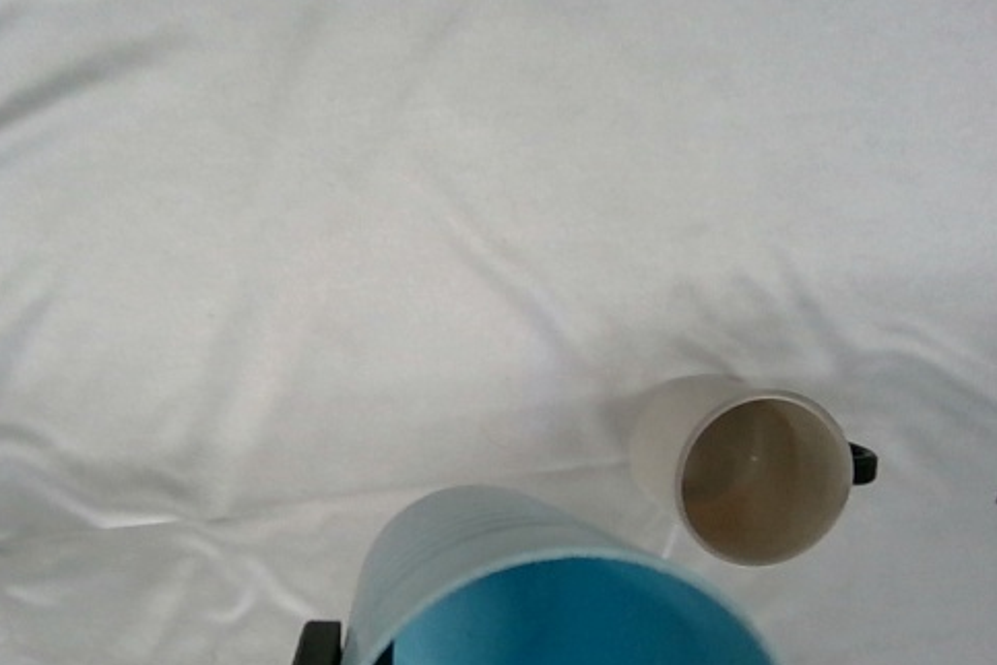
Looking at the cup at (x=746, y=461), how wide is it?
A: 4.5 in
B: 10.5 in
C: 6.9 in
D: 16.0 in
=> A
How far are the cloth at (x=269, y=215) and the cup at (x=746, y=461) from each other?
A: 12.4 in
B: 6.9 in
=> A
